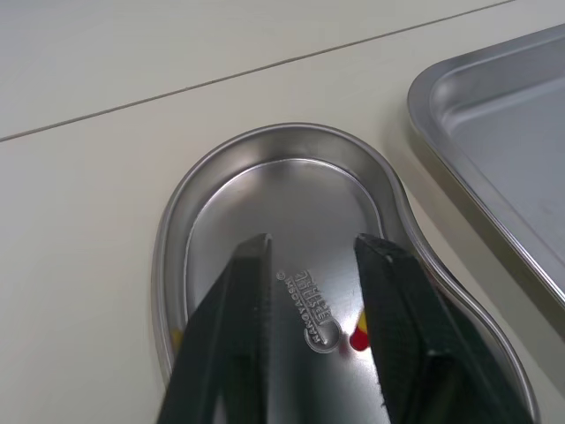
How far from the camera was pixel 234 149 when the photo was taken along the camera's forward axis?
6.74 inches

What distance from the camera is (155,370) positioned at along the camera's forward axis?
13.0 cm

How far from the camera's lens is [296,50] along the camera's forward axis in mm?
243

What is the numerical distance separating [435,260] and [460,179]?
0.133ft

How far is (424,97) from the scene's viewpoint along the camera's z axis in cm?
18.0

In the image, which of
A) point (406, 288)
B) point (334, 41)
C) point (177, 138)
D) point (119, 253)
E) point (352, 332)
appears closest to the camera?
point (406, 288)

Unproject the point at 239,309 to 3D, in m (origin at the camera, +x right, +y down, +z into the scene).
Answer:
(-0.009, 0.018, 0.065)

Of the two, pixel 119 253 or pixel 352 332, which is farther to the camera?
pixel 119 253

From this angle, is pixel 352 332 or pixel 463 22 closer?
pixel 352 332

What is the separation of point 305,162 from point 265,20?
154 millimetres

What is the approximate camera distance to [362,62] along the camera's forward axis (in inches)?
9.15

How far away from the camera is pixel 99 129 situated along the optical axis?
0.208 metres

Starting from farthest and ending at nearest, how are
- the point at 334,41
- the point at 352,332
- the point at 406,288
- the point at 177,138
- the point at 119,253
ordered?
the point at 334,41
the point at 177,138
the point at 119,253
the point at 352,332
the point at 406,288

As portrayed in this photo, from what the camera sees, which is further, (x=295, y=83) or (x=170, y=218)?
(x=295, y=83)

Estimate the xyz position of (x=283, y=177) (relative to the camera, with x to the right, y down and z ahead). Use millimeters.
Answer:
(-1, -17, 173)

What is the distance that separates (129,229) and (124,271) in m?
0.022

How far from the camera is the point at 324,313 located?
0.134 metres

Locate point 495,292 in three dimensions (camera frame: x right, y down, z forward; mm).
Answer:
(87, 33, 144)

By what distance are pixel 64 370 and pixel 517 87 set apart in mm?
272

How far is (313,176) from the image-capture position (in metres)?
0.172

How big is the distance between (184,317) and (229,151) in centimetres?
8.0

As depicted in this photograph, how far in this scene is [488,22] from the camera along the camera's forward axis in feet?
0.844

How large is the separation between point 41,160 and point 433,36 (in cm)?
26.8
